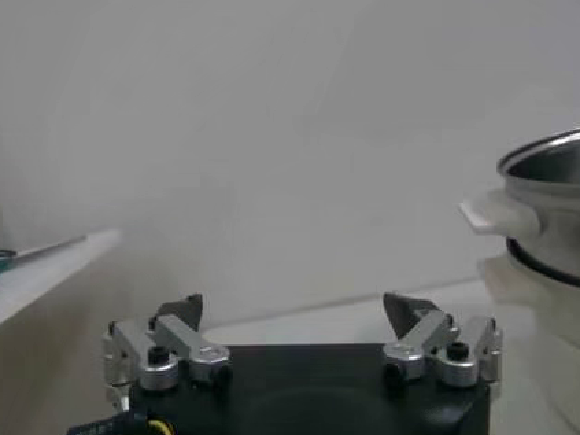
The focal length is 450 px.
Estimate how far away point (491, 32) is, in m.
0.62
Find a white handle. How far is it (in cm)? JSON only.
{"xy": [495, 213], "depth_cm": 35.1}
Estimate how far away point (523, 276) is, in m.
0.36
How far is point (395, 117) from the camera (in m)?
0.66
